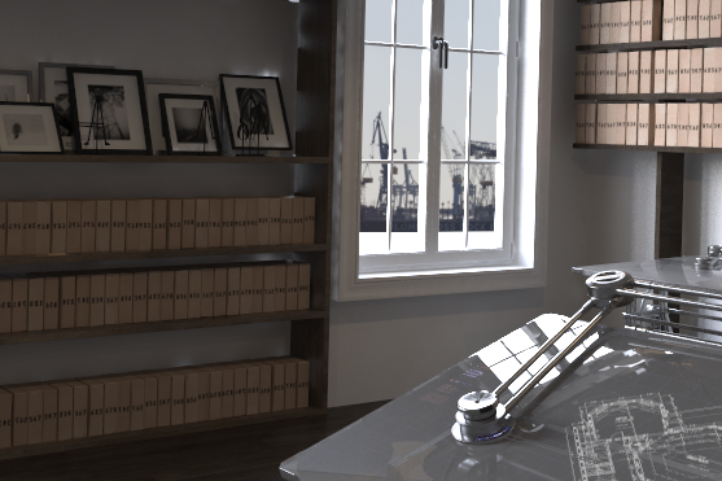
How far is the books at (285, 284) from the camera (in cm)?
564.4
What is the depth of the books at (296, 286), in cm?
567.8
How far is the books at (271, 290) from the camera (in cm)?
560.6
